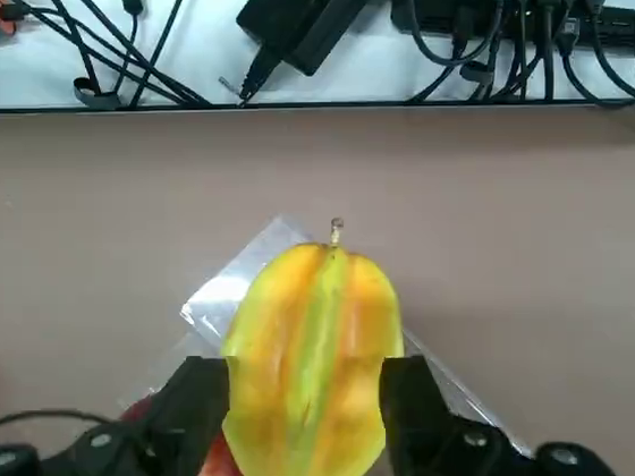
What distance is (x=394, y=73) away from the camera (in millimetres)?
396

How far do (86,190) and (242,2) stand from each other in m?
0.224

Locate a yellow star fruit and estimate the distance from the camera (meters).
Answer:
(310, 375), 0.148 meters

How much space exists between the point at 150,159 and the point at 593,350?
16.19 inches

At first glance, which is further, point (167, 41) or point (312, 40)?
point (167, 41)

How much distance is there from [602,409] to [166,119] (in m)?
0.444

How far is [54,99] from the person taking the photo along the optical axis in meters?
0.409

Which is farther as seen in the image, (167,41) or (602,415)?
(167,41)

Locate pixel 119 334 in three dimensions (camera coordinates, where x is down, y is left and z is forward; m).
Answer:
(0.081, 0.166, 0.373)

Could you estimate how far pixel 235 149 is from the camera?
1.279ft

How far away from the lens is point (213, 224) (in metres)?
0.381

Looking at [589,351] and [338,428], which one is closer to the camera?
[338,428]

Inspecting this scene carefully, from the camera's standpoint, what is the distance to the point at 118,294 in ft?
1.240

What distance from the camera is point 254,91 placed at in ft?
1.291

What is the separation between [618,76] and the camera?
0.349 metres

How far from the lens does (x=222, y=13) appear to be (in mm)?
410

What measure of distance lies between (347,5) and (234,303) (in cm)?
27.1

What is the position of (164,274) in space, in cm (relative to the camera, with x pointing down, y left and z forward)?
(3.1, 12.9, 37.8)
